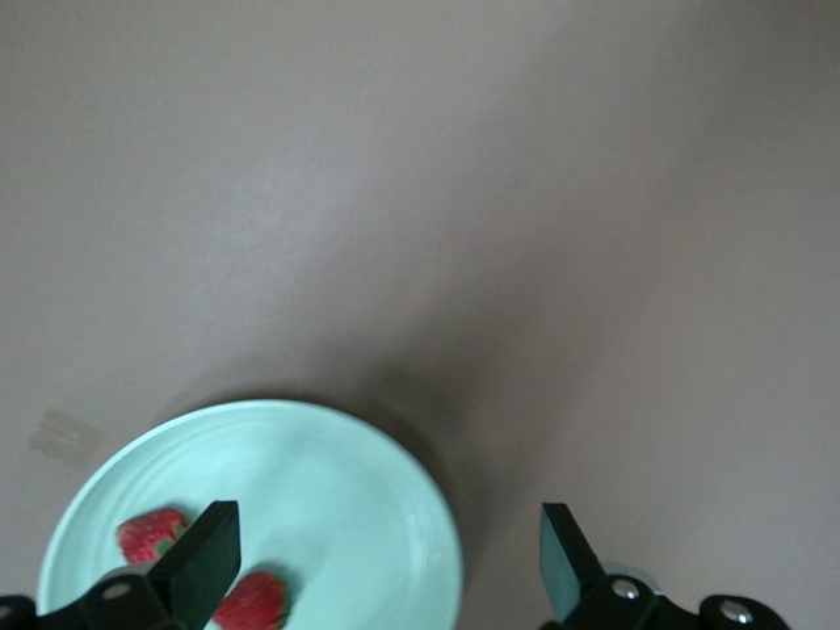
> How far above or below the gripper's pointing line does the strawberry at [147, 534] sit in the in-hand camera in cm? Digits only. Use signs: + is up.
-4.4
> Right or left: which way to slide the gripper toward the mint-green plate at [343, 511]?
left
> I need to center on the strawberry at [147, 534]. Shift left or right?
left
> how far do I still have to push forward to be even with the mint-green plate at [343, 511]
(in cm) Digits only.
9.7
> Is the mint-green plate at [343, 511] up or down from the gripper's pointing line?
down
